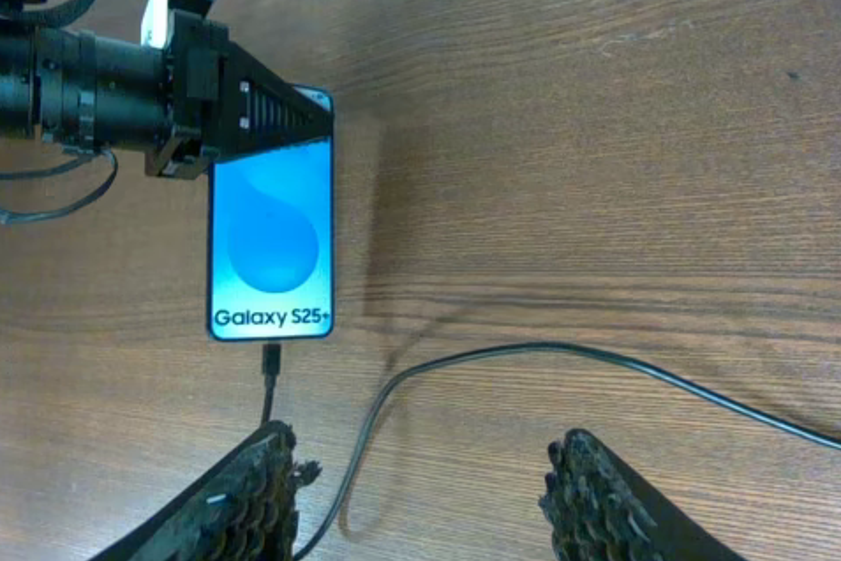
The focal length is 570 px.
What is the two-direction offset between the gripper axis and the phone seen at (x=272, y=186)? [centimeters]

9.6 cm to the left, then 3.9 cm down

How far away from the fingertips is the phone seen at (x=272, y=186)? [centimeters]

roughly 27.2 cm

